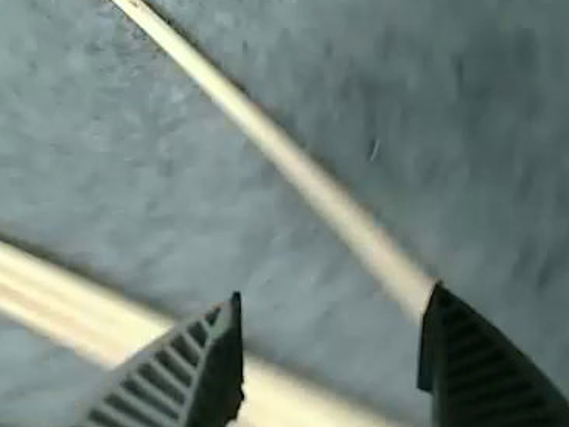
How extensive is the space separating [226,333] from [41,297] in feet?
0.34

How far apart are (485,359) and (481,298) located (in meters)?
0.08

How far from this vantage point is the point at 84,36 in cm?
20.6

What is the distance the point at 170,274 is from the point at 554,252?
0.340 feet

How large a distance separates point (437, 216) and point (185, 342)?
94 millimetres

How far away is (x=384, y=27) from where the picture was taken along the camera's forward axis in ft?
0.62

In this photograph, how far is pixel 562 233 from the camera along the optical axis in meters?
0.18

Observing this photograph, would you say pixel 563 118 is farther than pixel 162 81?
No

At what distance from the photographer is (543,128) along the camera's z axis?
182 millimetres

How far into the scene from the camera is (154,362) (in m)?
0.11

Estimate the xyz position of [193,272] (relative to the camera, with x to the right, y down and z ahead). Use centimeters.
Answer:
(-2.5, 1.7, 19.7)

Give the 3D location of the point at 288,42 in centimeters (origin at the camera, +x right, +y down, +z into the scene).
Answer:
(0.1, -4.8, 19.5)

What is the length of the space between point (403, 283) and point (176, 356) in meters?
0.09

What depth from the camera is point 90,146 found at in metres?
0.20

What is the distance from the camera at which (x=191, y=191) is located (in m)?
0.20

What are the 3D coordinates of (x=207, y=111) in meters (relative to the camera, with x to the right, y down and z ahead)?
(-0.022, -0.029, 0.198)

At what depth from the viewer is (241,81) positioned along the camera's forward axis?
197 millimetres

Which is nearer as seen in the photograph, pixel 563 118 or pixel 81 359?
pixel 563 118

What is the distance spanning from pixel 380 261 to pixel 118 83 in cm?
9.1

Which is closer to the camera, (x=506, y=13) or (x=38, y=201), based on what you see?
(x=506, y=13)

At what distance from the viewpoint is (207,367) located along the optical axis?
0.351 feet
